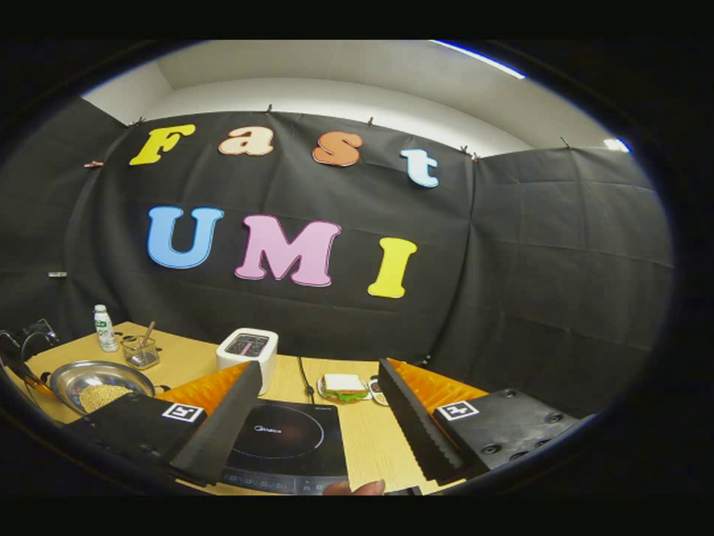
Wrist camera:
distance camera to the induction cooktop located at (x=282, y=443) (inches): 9.8
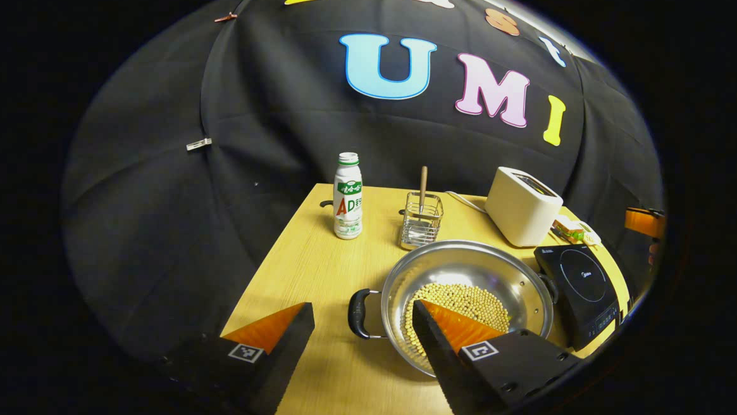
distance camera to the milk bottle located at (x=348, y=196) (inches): 14.9
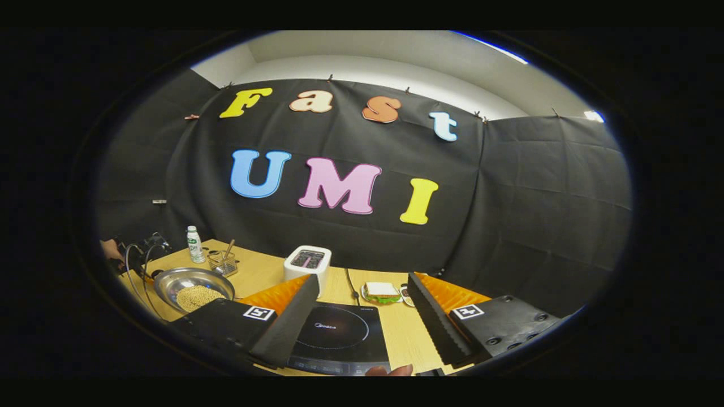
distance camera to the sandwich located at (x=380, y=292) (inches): 20.3
